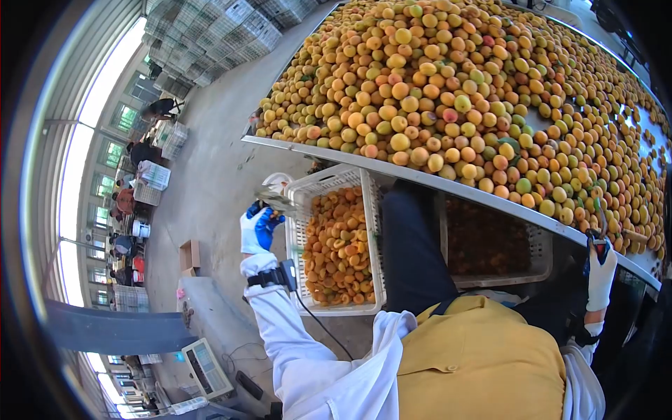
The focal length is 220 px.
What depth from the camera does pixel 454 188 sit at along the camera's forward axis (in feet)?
1.392

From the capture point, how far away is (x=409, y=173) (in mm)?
472

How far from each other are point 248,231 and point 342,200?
552mm

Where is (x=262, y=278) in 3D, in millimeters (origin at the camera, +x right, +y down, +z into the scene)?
(-182, 135, 391)

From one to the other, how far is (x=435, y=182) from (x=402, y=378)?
1.255ft

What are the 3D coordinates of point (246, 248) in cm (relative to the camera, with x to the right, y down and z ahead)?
(-22.5, 7.8, 40.9)

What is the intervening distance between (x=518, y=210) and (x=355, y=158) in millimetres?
407

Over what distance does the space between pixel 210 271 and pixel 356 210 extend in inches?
53.70

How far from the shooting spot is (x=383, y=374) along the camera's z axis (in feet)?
0.661

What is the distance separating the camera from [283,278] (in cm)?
42.3

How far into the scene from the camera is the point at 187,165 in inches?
76.88

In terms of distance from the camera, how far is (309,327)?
95.5 centimetres

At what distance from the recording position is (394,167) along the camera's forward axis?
1.585 ft

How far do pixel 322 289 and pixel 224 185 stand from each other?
1257 mm

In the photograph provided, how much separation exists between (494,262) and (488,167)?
1.221ft

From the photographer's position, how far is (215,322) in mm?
899

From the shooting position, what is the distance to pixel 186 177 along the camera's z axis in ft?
6.297

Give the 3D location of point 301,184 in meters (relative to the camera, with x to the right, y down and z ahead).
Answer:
(-0.216, -0.114, 0.873)
